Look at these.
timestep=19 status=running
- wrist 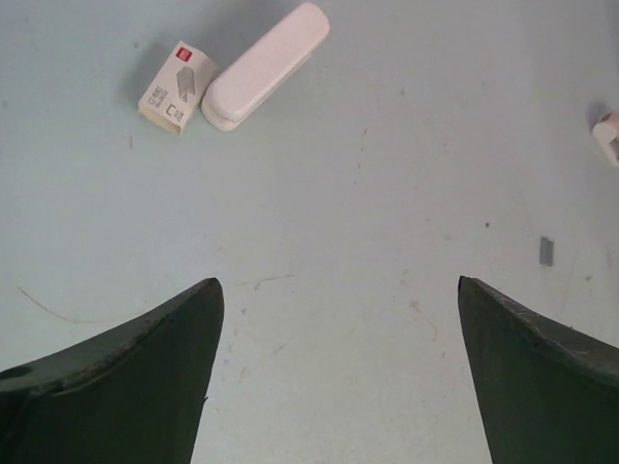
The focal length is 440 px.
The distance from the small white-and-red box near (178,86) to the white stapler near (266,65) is 5.9 cm.
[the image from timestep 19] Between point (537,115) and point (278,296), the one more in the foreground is point (278,296).
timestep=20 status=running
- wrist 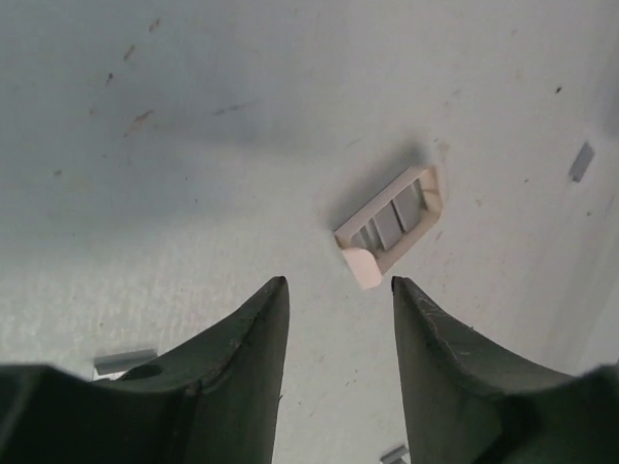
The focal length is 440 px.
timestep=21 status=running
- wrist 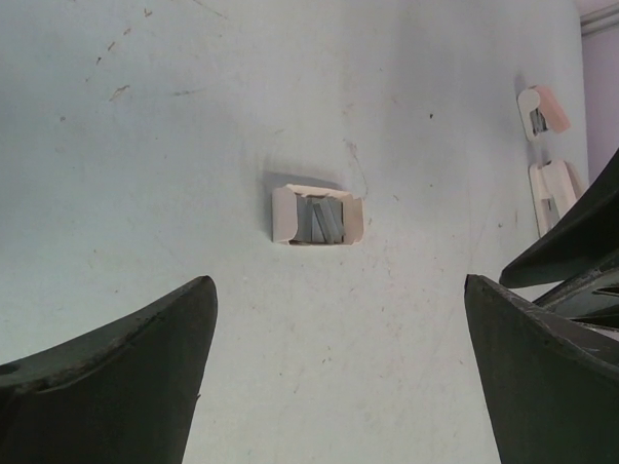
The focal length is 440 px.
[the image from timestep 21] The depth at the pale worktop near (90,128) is 19.0 cm.
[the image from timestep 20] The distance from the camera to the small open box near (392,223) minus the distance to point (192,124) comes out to 7.0 cm.
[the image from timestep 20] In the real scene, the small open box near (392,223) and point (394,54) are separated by 7.9 cm, point to point.
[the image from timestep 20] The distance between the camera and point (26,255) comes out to 13.5 cm.
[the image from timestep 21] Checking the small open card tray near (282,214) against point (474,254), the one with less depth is the small open card tray near (282,214).
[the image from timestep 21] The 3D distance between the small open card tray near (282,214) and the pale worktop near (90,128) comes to 9.8 cm.
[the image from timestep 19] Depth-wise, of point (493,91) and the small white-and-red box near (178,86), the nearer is the small white-and-red box near (178,86).
